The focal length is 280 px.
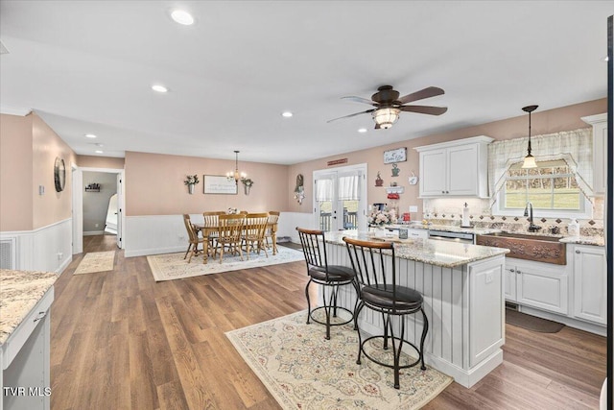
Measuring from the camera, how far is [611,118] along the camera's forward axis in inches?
26.7

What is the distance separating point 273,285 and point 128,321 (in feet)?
6.13

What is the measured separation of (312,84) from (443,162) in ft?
8.61

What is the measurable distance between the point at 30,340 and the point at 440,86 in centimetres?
362

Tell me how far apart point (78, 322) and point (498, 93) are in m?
5.07

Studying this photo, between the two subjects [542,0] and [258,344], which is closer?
[542,0]

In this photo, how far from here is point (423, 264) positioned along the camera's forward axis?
88.2 inches

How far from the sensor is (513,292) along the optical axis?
10.6 feet

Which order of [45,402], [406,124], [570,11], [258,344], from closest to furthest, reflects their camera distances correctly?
[45,402], [570,11], [258,344], [406,124]

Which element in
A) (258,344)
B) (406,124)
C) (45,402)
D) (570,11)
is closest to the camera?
(45,402)

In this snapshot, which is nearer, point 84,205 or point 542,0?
point 542,0

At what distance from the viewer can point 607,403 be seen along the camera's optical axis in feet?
2.40

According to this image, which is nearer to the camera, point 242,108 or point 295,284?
point 242,108

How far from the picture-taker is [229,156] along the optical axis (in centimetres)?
718

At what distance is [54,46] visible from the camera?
6.88 feet

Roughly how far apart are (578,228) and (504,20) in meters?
2.57

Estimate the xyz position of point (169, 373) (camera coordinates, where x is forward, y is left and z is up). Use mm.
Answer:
(2115, 1037, -1264)

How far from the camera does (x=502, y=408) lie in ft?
5.79

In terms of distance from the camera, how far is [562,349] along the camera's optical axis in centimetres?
244

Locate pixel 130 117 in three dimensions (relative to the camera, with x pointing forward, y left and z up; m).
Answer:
(3.84, 2.40, 1.19)

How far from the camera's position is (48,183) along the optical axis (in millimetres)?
4301

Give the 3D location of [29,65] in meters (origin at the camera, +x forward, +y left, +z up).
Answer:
(2.40, 2.38, 1.19)

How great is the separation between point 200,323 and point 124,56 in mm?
2563
